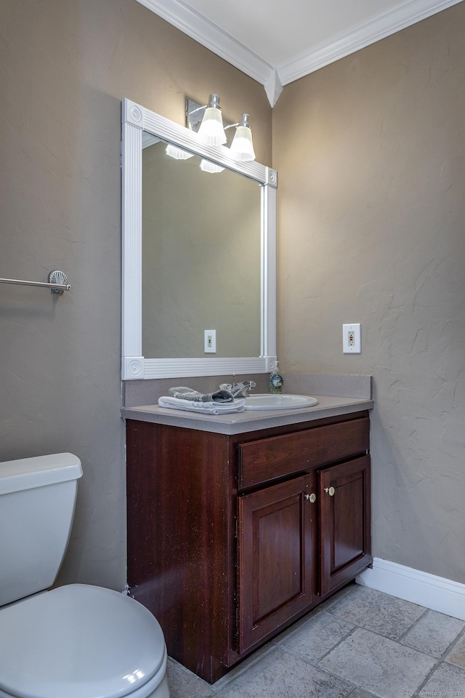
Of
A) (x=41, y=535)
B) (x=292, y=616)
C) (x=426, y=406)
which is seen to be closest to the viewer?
(x=41, y=535)

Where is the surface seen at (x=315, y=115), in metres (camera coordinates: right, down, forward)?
(0.40, -1.11, 2.27)

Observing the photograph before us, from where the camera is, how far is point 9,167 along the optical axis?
1.45 meters

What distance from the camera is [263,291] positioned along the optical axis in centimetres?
236

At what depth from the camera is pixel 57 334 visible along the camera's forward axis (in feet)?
5.14

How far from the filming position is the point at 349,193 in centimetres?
214

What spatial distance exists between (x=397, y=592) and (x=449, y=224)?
4.90 ft

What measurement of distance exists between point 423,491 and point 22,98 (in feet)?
6.57

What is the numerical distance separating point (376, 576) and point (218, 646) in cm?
91

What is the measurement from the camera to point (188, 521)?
1485mm

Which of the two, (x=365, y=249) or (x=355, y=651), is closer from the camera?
(x=355, y=651)

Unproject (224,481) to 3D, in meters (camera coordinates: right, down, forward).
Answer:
(-0.02, 0.38, 1.38)

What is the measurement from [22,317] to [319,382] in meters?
1.31

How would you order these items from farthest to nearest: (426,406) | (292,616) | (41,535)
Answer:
1. (426,406)
2. (292,616)
3. (41,535)

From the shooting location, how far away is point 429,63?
1.90 meters

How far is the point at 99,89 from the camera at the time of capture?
1.69 m

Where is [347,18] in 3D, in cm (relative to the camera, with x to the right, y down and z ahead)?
(48, -138, 200)

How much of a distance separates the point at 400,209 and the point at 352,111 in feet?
1.74

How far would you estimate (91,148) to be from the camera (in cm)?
167

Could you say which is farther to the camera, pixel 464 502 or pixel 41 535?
pixel 464 502

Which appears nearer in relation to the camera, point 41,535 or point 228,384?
point 41,535

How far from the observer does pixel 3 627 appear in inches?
42.2

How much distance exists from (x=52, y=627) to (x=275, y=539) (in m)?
0.69
